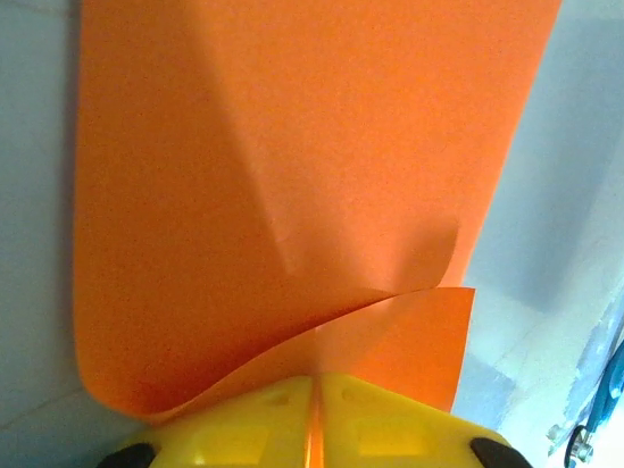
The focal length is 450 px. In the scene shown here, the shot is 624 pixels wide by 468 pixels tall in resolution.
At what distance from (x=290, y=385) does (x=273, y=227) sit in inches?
1.25

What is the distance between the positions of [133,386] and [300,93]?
0.048m

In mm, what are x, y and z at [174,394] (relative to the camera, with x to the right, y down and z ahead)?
(-21, 25, 69)

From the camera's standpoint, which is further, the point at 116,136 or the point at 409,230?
the point at 409,230

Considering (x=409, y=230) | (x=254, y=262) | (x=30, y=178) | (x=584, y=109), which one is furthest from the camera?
(x=584, y=109)

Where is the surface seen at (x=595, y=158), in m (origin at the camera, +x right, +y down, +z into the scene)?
(0.104, -0.028, 0.164)

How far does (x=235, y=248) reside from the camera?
0.067 metres

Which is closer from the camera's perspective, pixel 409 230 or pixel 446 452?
pixel 446 452

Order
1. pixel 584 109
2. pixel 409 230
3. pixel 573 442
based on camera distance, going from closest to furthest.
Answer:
pixel 409 230 < pixel 584 109 < pixel 573 442

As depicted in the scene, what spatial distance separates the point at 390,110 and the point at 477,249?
62 millimetres

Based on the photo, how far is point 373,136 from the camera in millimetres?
78

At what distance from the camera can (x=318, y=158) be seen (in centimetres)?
7.1

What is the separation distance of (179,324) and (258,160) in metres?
0.026

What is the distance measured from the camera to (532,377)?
0.228m

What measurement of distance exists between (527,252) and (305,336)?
103mm

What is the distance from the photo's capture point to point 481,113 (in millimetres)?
98

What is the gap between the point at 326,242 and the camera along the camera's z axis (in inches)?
3.12

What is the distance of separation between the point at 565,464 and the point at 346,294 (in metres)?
0.491

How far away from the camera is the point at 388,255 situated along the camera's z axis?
3.66 inches

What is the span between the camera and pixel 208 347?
0.070m

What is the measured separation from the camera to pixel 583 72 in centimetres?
12.9

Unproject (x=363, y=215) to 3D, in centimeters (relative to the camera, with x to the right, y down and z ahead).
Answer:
(0.9, -0.3, 8.3)

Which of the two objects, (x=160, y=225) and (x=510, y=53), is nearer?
(x=160, y=225)
